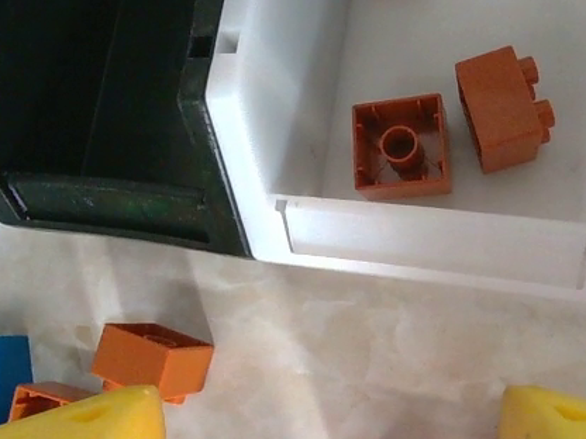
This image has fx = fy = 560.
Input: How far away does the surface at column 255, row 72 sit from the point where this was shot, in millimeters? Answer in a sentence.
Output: The distance from the camera to the surface at column 255, row 72 is 161 millimeters.
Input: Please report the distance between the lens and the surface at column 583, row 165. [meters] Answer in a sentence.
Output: The camera is separated from the surface at column 583, row 165 by 0.189 meters.
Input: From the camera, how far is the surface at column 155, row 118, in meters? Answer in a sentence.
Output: The range from the camera to the surface at column 155, row 118 is 0.259 meters.
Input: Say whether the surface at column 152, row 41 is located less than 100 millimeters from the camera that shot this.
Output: no
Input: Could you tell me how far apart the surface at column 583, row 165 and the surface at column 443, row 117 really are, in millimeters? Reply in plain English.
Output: Straight-line distance, the surface at column 583, row 165 to the surface at column 443, row 117: 54 millimeters.
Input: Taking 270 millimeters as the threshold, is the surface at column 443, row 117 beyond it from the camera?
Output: no
